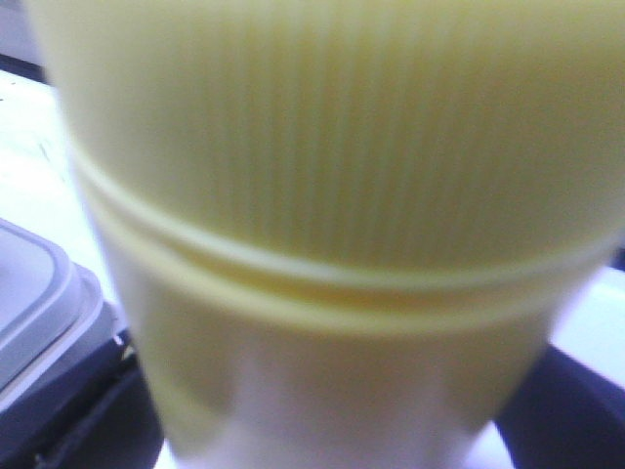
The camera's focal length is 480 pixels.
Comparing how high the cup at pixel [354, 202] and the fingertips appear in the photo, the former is higher.
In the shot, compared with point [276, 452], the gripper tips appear higher.
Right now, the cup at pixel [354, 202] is 4.0 cm from the gripper tips.
